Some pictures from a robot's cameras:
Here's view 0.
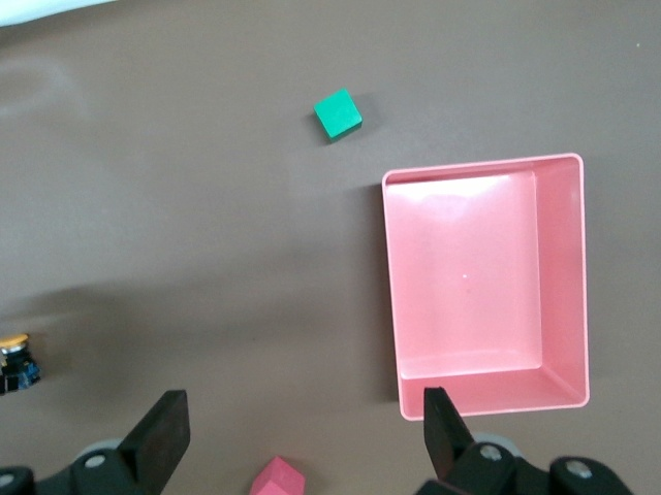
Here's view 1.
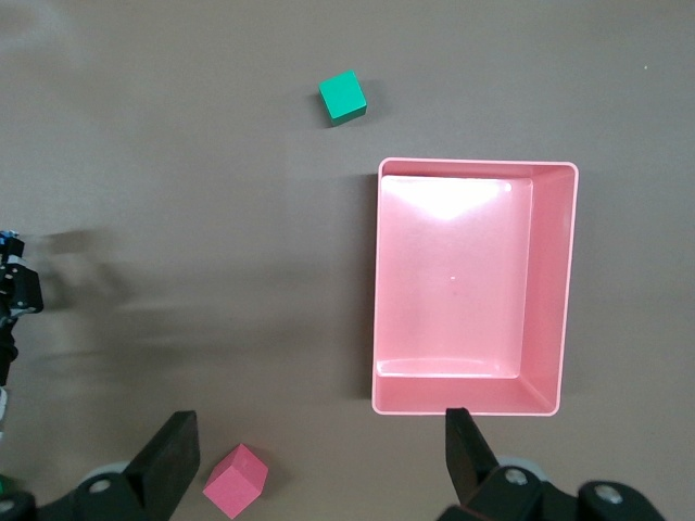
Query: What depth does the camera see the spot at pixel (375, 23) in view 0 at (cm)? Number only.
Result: 55.8
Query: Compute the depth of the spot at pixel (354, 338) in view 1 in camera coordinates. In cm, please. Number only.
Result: 63.0
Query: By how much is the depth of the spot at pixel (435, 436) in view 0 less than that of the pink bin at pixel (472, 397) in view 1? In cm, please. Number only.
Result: 44.7
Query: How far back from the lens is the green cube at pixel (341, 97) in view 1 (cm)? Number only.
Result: 54.8
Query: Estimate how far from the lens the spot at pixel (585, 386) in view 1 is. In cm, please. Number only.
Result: 64.0
